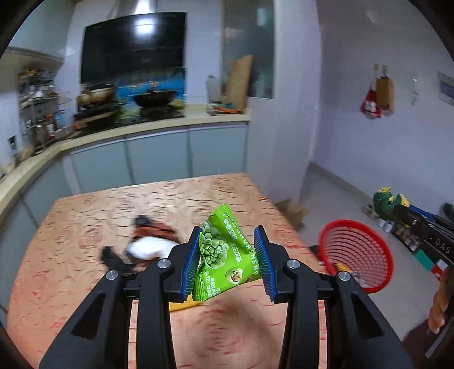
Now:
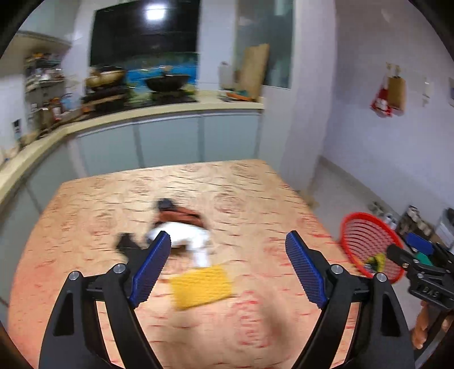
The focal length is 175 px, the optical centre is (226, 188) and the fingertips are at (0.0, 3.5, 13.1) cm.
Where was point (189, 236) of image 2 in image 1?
[162, 249]
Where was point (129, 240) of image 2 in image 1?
[112, 253]
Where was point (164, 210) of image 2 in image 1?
[141, 226]
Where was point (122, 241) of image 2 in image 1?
[105, 254]
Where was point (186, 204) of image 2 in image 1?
[164, 220]
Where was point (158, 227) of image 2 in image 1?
[136, 241]
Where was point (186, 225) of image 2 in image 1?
[161, 239]
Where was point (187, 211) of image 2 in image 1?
[162, 226]
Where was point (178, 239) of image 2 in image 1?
[151, 251]
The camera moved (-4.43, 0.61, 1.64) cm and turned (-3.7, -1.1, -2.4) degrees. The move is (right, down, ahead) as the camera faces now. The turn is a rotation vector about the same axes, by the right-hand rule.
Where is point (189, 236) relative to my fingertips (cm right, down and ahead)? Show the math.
Same point in image 1: (162, 249)
Lens distortion: too large to triangulate
Estimated depth: about 22.3 cm
Right of the camera: about -5.0 cm
Down from the camera: about 6.3 cm
From the fingertips = (right, down, depth) - fingertips = (-5.0, 6.3, 22.3) - (0.0, 3.5, 13.1) = (-5.0, 2.8, 9.2) cm
Between the fingers? no
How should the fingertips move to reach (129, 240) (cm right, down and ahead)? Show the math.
Same point in image 1: (112, 253)
Lens distortion: too large to triangulate
Estimated depth: about 20.2 cm
Right of the camera: about -13.1 cm
Down from the camera: about 7.0 cm
From the fingertips = (right, down, depth) - fingertips = (-13.1, 7.0, 20.2) - (0.0, 3.5, 13.1) = (-13.1, 3.5, 7.1) cm
Between the fingers? no
